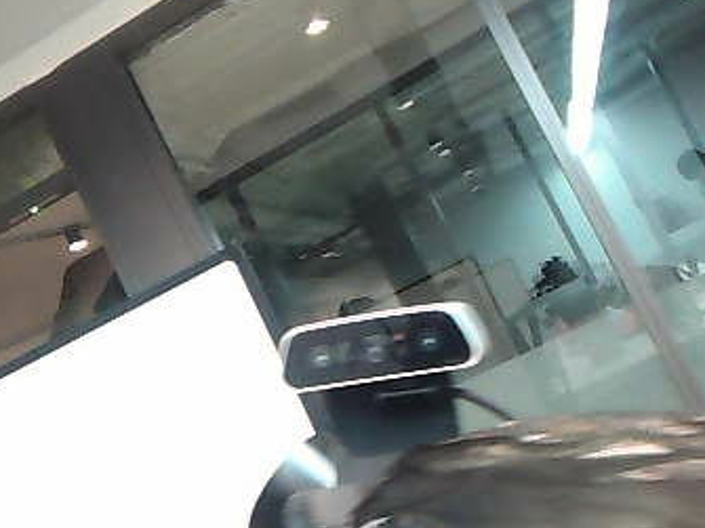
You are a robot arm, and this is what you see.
Q: Estimate how far from the lens pixel (x=85, y=110) is. (Unit: m) No need to be exact.
A: 3.1 m
Q: Estimate the camera's range to pixel (x=642, y=299). (Unit: m) No need to be exact.
A: 2.8 m
Q: How far back from the lens is pixel (x=697, y=314)? (Unit: m) No need to be exact.
A: 2.8 m
Q: What depth would a depth sensor at the camera report for pixel (x=15, y=211)? (Unit: m) No need to be exact.
A: 3.1 m
Q: Compute the depth of pixel (x=645, y=306) in camera coordinates. (Unit: m) No need to be exact.
A: 2.8 m
Q: Quick one: pixel (x=491, y=249) nearer the lens than pixel (x=339, y=415)? Answer yes or no.
A: No
Q: I want to know how far pixel (x=491, y=249) is from pixel (x=339, y=415). (Unit: m) No need to be exact.
A: 2.7 m
